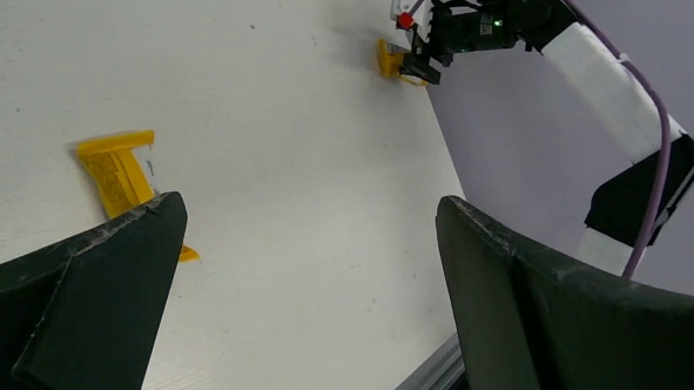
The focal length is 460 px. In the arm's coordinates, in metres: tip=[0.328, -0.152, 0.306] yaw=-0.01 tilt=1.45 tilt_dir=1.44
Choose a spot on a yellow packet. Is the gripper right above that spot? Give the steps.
Yellow packet: at (118, 162)
Where the gripper would land: (38, 315)
Gap right in the image ≈ 0.017 m
Gap up in the image ≈ 0.119 m
Image right, in the arm's axes = (cos(yaw), sin(yaw)) = (cos(-0.01), sin(-0.01)) = (1.000, -0.010)
Image up, in the arm's axes = (-sin(yaw), cos(yaw)) = (0.010, 1.000)
Move = gap right × image right + gap up × image up = 0.017 × (1.000, -0.010) + 0.119 × (0.010, 1.000) = (0.018, 0.119) m
New position = tip + move = (0.328, -0.152) + (0.018, 0.119) = (0.346, -0.033) m
Distance to move = √(0.018² + 0.119²) = 0.120 m
Lined up (within 0.02 m)? 0.120 ≥ 0.02, so no
